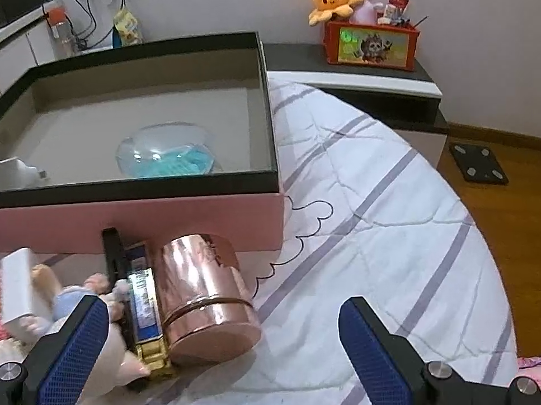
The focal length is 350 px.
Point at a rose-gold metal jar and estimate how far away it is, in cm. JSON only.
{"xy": [211, 323], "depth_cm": 13.7}
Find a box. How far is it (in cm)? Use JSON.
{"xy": [379, 46], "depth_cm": 98.7}
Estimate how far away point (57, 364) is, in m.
0.073
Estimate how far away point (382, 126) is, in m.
0.284
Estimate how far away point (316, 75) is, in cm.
101.8
